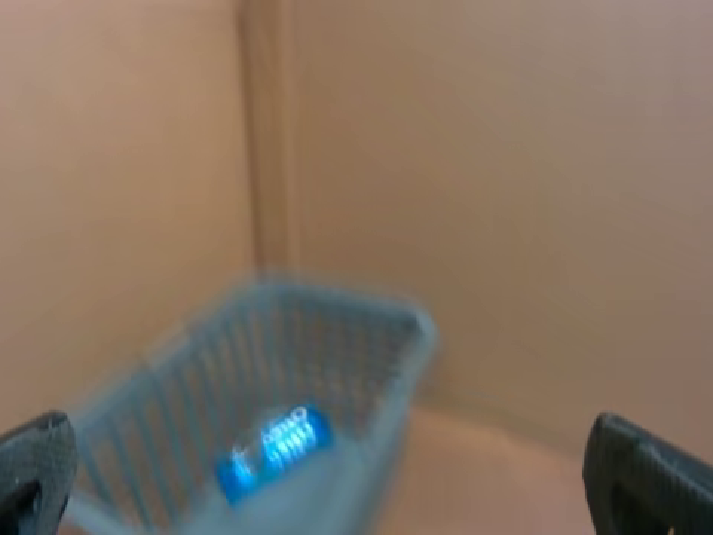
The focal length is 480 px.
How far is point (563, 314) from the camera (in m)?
0.699
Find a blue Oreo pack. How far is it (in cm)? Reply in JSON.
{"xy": [296, 436], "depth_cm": 74.1}
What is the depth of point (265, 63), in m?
0.762
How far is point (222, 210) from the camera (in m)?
0.829
